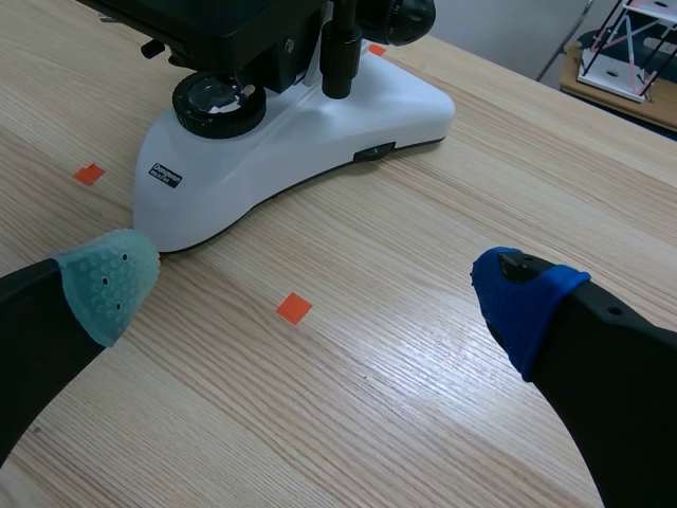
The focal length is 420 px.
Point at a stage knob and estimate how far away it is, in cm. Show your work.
Position in the image: (336, 48)
Opposite edges: (320, 47), (359, 50)
Span in the image = sqrt((359 - 320)^2 + (50 - 47)^2) = 39 px
Actual span: about 2.6 cm
Distance = focal length * actual span / span in the image = 420 * 2.6 / 39 = 28.0 cm
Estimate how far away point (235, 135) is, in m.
0.286
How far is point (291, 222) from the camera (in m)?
0.343
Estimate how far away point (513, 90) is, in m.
0.471
